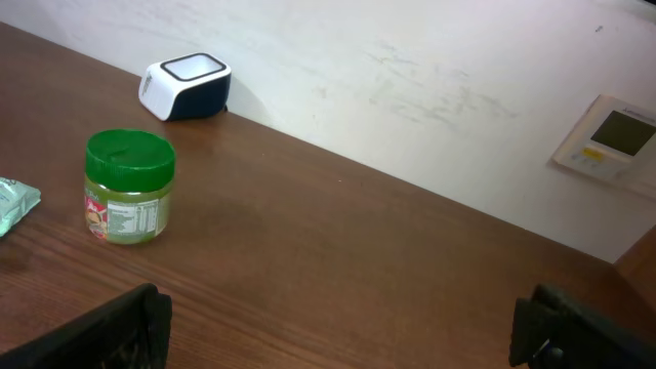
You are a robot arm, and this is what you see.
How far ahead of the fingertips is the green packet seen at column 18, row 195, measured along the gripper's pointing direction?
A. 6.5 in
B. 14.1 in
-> A
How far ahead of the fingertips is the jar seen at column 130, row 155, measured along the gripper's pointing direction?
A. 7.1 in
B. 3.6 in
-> A
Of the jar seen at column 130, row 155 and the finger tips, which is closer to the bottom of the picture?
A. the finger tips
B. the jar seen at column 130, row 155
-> A
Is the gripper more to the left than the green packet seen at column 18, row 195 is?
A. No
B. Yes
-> A
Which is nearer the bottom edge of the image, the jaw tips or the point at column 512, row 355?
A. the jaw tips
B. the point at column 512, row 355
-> B
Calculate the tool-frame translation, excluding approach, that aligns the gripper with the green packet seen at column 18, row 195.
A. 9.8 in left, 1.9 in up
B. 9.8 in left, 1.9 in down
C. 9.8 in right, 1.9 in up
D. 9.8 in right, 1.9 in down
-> B
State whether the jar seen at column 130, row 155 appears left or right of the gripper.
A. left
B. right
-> A
